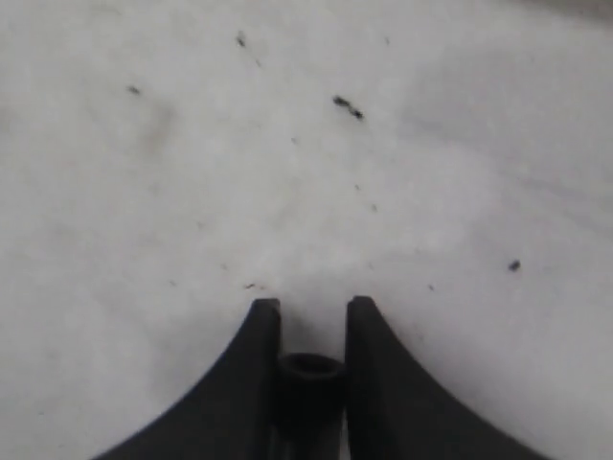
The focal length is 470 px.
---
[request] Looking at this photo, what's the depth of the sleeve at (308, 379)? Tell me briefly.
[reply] Maybe 0.100 m.
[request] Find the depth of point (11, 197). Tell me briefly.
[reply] Point (11, 197) sits about 0.131 m away.
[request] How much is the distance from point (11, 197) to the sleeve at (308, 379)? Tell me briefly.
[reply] About 0.098 m, straight-line.
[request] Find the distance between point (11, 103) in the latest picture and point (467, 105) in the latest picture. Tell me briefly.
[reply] Roughly 0.130 m.
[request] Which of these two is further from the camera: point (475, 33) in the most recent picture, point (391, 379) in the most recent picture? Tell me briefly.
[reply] My answer is point (475, 33) in the most recent picture.
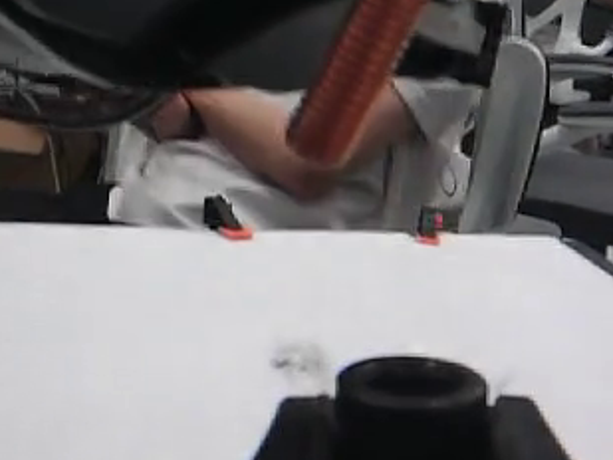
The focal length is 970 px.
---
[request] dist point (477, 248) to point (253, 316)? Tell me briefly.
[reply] approx 0.235 m
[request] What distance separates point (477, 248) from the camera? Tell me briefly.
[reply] I'd say 0.717 m.
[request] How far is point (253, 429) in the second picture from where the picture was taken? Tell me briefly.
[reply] I'd say 0.438 m.
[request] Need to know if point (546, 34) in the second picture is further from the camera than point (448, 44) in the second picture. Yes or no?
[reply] yes
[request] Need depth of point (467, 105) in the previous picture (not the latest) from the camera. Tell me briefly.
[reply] Depth: 0.130 m.
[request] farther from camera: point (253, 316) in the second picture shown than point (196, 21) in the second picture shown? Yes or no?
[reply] yes
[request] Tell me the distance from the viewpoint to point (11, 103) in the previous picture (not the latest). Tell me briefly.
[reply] 0.135 m or so.
